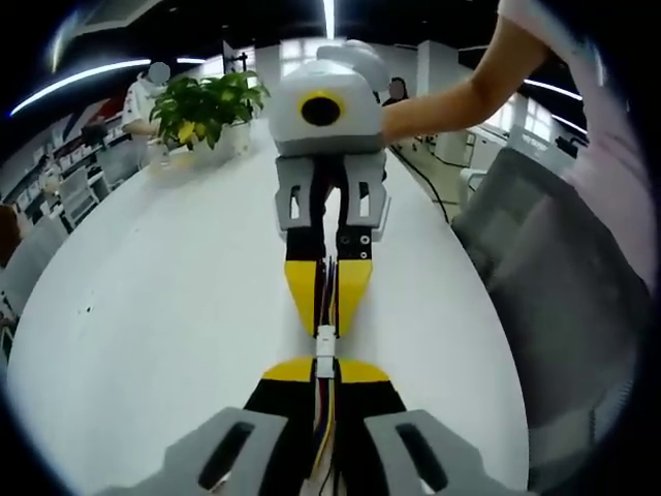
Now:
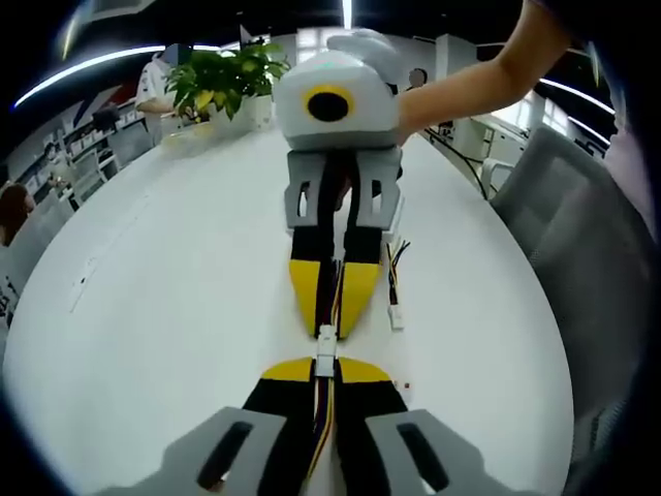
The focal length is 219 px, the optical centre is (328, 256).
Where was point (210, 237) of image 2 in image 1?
[199, 274]
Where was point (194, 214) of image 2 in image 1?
[184, 251]
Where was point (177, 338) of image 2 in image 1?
[180, 358]
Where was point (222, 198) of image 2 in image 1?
[207, 236]
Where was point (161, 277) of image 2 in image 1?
[162, 309]
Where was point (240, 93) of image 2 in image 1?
[220, 122]
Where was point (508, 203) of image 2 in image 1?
[468, 224]
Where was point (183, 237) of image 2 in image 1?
[177, 273]
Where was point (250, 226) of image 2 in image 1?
[231, 265]
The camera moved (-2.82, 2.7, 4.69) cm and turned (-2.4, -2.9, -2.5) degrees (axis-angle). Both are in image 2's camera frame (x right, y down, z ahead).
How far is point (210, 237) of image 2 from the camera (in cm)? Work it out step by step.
Match in image 1: (199, 274)
Lens distortion: too large to triangulate
Depth by eye ≈ 21.1 cm
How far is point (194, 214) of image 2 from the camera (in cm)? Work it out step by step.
Match in image 1: (184, 251)
Lens distortion: too large to triangulate
Depth by eye ≈ 24.4 cm
